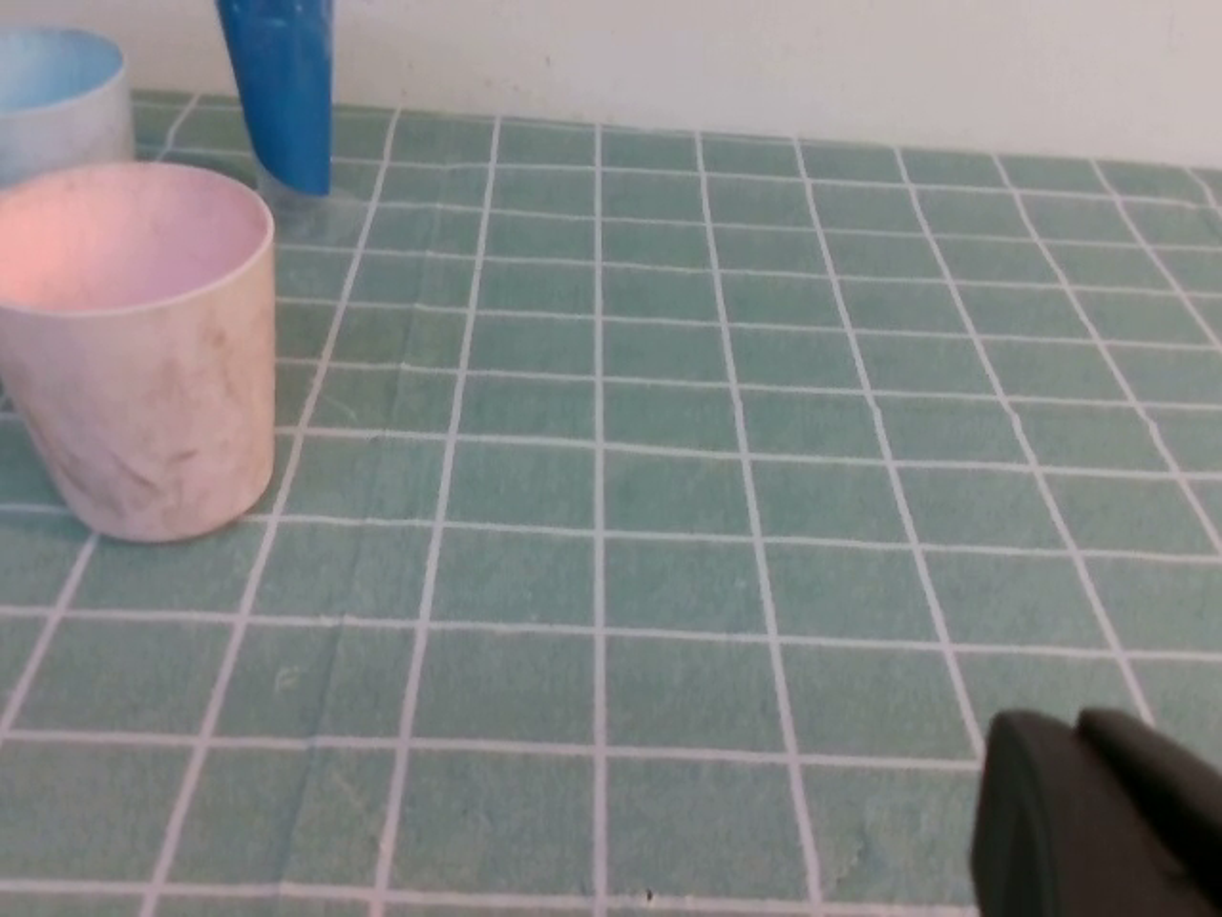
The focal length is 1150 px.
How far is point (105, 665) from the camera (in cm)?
28.4
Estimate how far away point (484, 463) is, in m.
0.348
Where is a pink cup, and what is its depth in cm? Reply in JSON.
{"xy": [138, 344], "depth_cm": 27.2}
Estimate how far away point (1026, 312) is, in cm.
44.4
